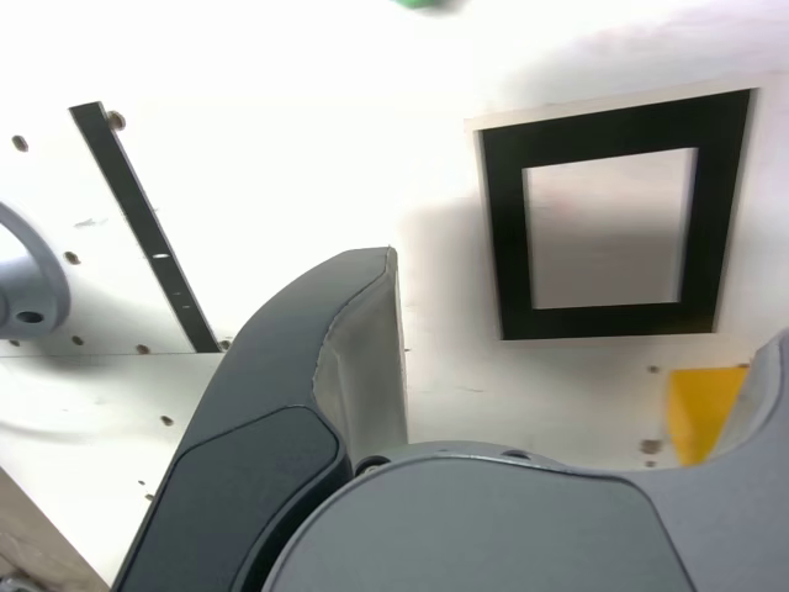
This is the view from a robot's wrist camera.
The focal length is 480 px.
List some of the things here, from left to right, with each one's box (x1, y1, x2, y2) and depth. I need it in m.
black metal strip: [70, 102, 221, 353]; 0.230 m
black square frame: [478, 89, 756, 340]; 0.176 m
yellow block: [668, 368, 747, 466]; 0.216 m

